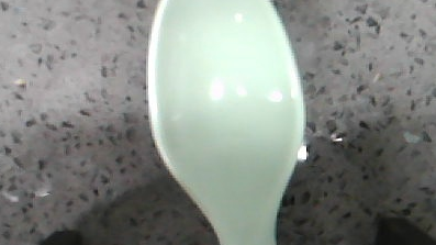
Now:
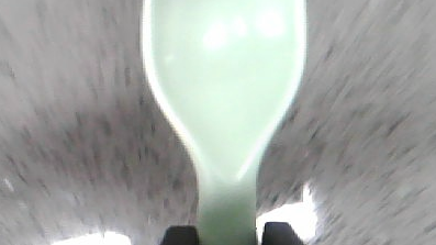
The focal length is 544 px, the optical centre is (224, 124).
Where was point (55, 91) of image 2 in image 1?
[62, 15]
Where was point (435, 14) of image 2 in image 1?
out of view
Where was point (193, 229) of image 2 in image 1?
on the gripper
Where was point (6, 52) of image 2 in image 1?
out of view
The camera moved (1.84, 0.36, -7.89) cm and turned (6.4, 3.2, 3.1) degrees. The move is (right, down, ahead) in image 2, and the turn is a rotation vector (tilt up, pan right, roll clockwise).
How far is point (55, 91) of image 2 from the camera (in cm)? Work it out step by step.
Match in image 1: (62, 15)
Lens distortion: small
Without the rotation = (62, 15) rotated by (-6.4, -3.2, -3.1) degrees = (27, 85)
Shift in x = 27 − 55 = -28 px
Pixels from centre = 27 − 224 = -197 px
Depth = (focal length × move right − pixels from centre × move ahead) ÷ shift = (544 × 1.84 − (-197) × (-7.89)) ÷ (-28) = (1000.96 − 1554.33) ÷ (-28) = -553.37 ÷ (-28) = 19.8 cm
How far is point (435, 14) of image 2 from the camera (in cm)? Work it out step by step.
Match in image 1: out of view, so can't triangulate
Estimated depth ≈ 21.3 cm
